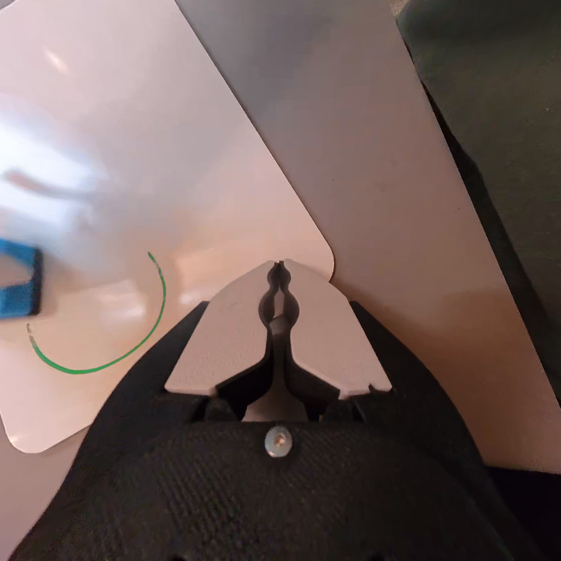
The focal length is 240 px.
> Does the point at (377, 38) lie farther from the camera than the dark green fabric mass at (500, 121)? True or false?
True.
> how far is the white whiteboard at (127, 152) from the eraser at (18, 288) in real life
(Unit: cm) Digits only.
11.2
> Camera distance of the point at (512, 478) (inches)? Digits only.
4.7
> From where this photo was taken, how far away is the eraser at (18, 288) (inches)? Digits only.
5.7
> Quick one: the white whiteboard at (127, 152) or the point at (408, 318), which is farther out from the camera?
white whiteboard at (127, 152)
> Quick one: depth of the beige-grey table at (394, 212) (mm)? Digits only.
148
